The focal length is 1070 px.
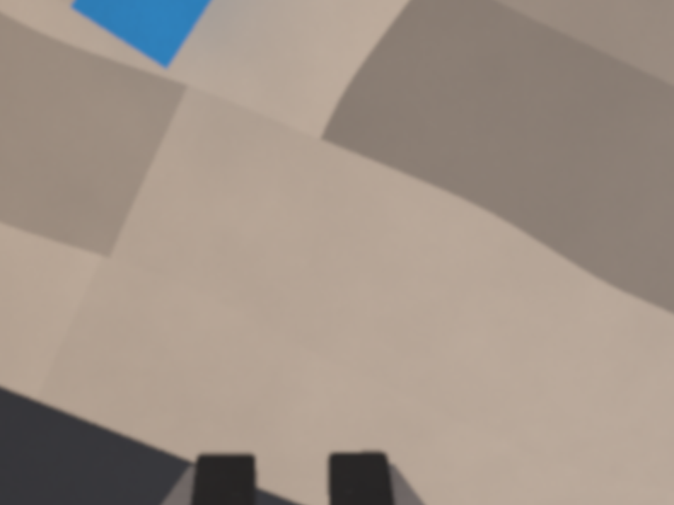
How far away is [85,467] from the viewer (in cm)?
32.7

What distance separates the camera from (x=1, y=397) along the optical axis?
316mm

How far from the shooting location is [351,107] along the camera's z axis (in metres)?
0.274

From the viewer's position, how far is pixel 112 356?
0.307m

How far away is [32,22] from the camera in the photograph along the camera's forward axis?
0.867ft

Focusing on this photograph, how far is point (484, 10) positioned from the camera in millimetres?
263

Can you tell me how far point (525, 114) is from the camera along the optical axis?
275 mm

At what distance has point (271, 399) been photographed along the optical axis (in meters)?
0.313
